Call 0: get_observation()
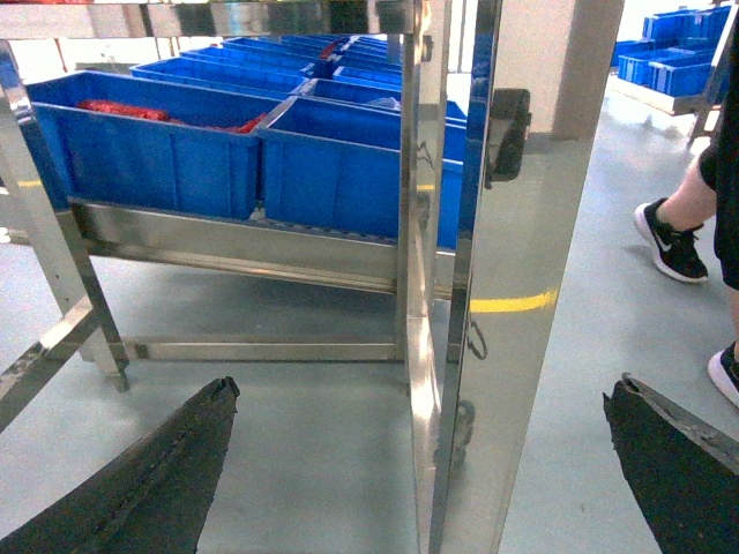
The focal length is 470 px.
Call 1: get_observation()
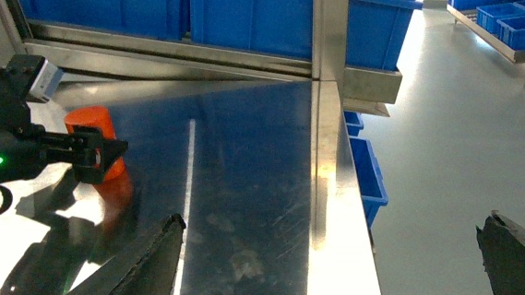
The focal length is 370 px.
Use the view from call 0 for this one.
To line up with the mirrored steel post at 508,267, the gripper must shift right.
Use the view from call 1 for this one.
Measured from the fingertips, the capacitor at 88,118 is 16.1in away.
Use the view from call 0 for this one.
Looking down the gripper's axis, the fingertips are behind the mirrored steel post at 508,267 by 3.4in.
